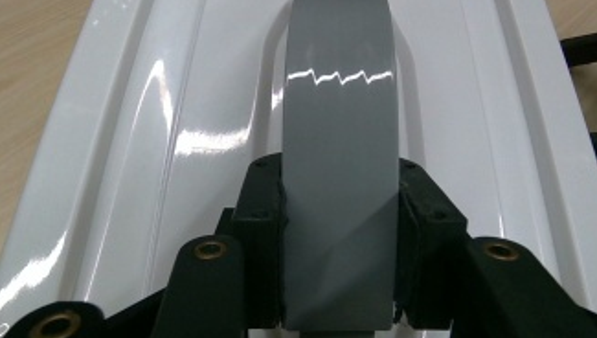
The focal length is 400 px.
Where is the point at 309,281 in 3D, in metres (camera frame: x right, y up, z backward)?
(0.002, -0.023, -0.083)

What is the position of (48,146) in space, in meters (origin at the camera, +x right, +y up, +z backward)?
(-0.061, 0.006, -0.097)

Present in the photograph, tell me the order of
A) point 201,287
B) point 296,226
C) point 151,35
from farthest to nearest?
point 151,35 > point 296,226 > point 201,287

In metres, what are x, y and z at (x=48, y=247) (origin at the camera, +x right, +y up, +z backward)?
(-0.056, -0.017, -0.089)

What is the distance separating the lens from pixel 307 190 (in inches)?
3.12

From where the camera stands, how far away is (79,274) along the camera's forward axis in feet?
0.30

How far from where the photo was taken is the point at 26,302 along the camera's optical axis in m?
0.08

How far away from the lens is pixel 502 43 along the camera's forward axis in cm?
16.5

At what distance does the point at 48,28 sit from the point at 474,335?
1.088ft

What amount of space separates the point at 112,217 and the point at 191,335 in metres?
0.06

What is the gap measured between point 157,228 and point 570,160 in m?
0.12

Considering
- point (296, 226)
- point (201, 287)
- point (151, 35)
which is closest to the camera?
point (201, 287)

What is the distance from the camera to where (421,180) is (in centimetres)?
8.8

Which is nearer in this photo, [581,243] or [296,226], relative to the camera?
[296,226]

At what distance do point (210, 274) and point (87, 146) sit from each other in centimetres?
5.8

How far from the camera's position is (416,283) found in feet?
0.24

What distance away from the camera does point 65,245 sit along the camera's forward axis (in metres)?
0.09

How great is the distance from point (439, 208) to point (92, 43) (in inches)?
4.14

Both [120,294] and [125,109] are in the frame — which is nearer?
[120,294]

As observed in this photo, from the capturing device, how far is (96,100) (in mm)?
104

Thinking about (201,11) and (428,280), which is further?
(201,11)

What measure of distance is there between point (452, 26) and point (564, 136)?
6.6cm

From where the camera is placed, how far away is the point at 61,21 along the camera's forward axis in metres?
0.29
